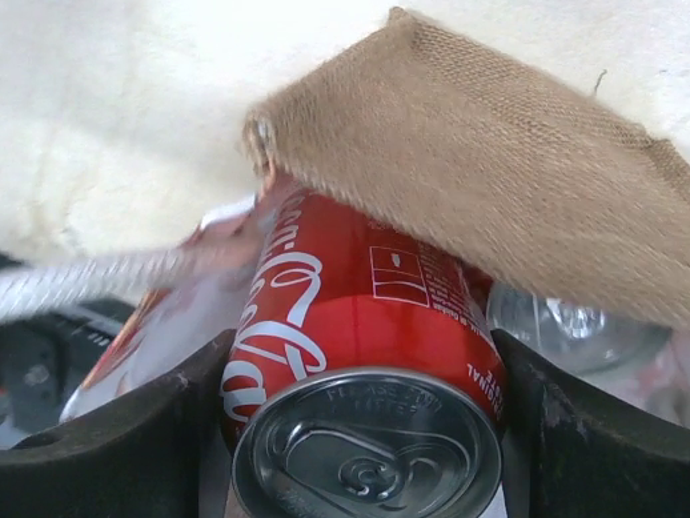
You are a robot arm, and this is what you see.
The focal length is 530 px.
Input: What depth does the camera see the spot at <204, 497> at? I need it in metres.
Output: 0.103
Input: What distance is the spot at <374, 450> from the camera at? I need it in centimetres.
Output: 10.2
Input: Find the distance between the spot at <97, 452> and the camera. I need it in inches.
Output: 2.6
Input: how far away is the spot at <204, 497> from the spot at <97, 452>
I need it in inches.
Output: 1.7
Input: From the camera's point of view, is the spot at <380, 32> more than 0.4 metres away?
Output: No
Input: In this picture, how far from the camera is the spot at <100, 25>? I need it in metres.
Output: 0.280
